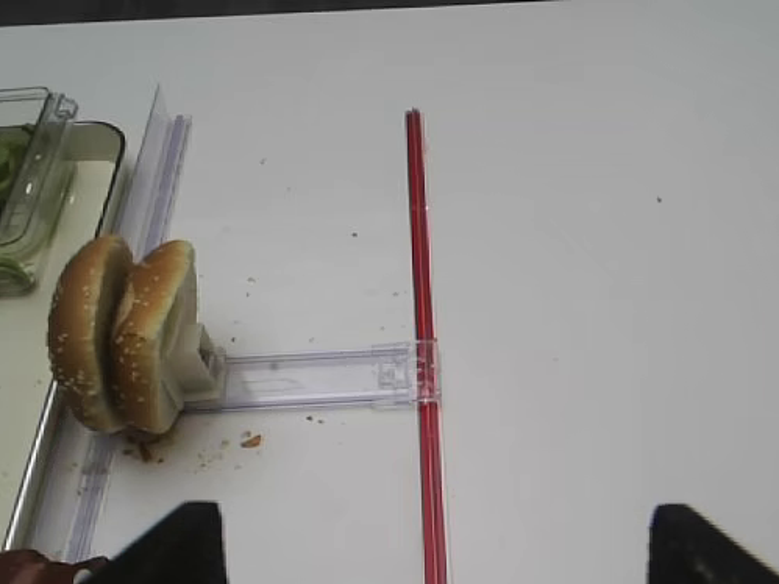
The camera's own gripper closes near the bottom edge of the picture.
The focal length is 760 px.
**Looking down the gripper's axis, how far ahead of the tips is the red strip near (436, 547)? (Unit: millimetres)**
About 196 mm, forward only.

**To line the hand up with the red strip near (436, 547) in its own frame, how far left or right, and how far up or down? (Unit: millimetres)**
It's 1 mm to the right and 140 mm down in the gripper's frame.

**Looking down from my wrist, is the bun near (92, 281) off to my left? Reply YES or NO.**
YES

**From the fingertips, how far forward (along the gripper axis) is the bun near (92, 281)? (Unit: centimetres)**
Still 21.6 cm.

